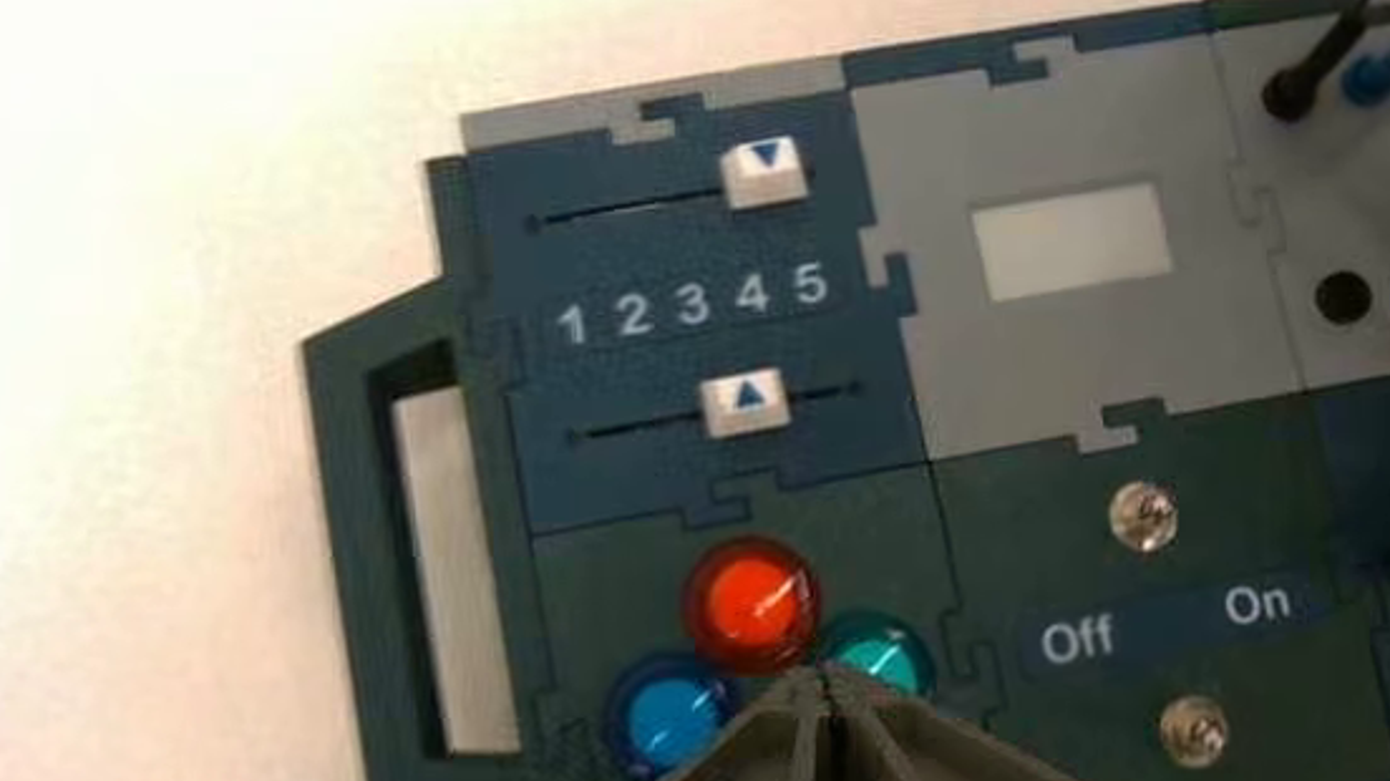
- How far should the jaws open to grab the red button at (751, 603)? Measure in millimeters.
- The physical width of the red button at (751, 603) comes out to 31 mm.
